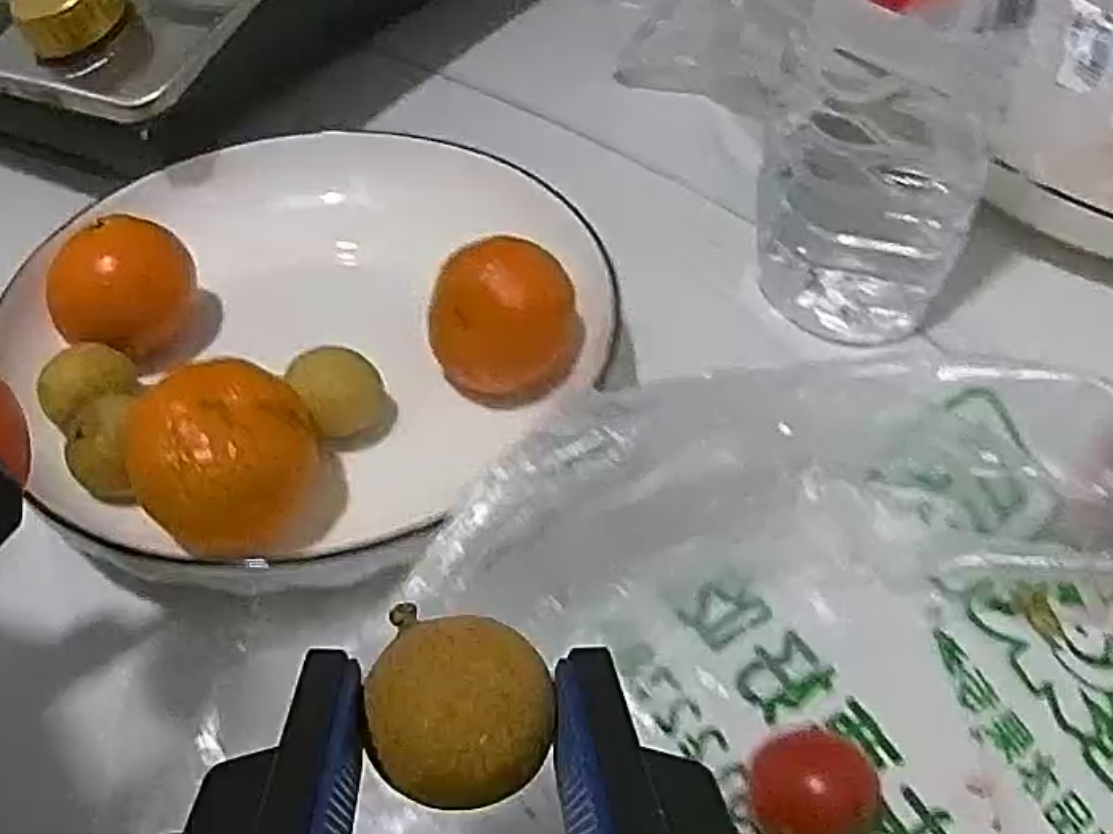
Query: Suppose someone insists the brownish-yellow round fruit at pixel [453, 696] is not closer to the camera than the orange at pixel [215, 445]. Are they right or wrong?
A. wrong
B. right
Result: A
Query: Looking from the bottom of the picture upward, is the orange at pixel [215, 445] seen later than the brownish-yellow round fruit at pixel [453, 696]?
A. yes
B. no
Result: A
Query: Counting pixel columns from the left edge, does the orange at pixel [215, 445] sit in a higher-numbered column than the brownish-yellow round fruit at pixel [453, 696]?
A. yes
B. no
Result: B
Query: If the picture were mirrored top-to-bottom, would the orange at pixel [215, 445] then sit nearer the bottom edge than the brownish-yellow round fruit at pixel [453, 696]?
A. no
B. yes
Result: B
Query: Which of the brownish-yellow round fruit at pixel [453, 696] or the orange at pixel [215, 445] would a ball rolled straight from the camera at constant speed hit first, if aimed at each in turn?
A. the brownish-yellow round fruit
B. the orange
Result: A
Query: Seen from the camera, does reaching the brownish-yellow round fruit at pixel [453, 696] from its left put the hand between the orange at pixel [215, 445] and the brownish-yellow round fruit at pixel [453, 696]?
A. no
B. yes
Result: B
